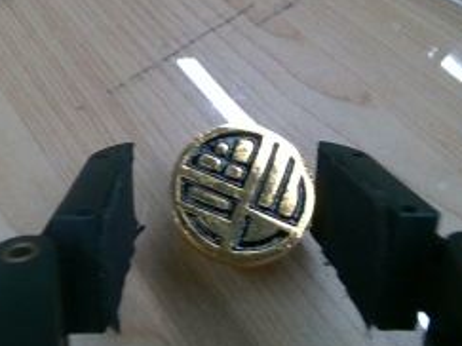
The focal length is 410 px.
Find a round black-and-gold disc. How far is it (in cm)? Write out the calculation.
Pixel: (242, 189)
Edge pixels: (173, 195), (314, 195)
Size in the image = 314 − 173 = 141 px
Real size ≈ 3.0 cm
Depth = focal length × real size / size in the image = 410 × 3.0 / 141 = 8.7 cm
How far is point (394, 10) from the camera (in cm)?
15.4
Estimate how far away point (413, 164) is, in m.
0.127
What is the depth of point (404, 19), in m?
0.153
